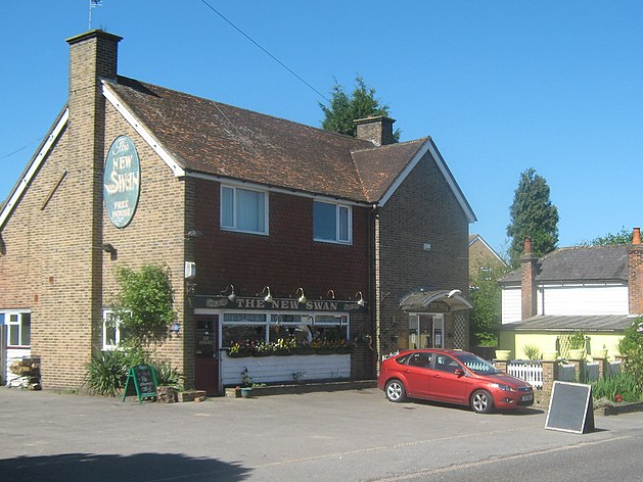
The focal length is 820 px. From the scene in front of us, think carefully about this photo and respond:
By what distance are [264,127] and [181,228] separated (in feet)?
23.2

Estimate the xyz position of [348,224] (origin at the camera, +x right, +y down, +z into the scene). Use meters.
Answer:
(0.83, -0.52, 25.57)

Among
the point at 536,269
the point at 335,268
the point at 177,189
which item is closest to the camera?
the point at 177,189

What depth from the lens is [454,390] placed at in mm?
20386

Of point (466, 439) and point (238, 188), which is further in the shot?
point (238, 188)

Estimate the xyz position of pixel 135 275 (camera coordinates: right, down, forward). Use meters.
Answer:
(-4.71, 0.87, 21.06)

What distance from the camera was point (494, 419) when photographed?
1911 cm

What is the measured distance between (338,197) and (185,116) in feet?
16.6

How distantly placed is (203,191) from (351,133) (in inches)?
1091

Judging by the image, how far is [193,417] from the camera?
17.5 metres

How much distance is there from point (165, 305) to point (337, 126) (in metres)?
29.6

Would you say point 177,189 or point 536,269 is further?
point 536,269

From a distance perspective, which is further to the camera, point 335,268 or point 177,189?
point 335,268

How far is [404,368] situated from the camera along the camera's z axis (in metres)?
21.5

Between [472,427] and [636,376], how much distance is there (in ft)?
32.9

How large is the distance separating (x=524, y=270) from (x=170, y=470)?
27.8 metres

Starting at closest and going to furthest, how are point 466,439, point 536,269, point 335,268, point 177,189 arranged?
point 466,439
point 177,189
point 335,268
point 536,269

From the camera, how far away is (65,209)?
77.2 ft

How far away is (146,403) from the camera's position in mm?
19512

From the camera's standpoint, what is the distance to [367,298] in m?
25.8

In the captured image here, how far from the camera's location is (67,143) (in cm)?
2384

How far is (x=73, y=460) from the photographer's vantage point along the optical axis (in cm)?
1237

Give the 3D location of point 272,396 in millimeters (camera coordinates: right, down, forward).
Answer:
(-1285, 4084, 21551)
